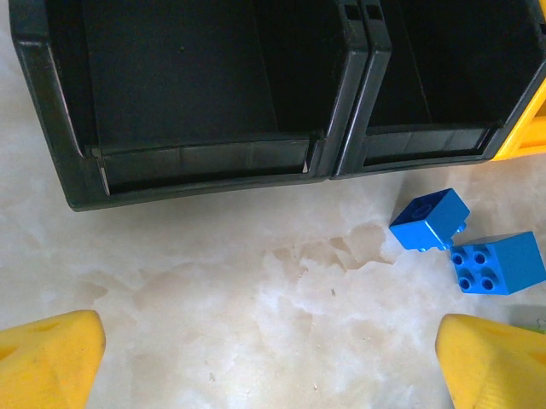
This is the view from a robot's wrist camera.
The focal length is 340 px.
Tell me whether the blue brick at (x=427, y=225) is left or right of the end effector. Right, I think.
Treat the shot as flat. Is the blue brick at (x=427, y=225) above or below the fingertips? The blue brick at (x=427, y=225) appears above the fingertips in the shot.
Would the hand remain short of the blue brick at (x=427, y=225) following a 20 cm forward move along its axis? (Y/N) N
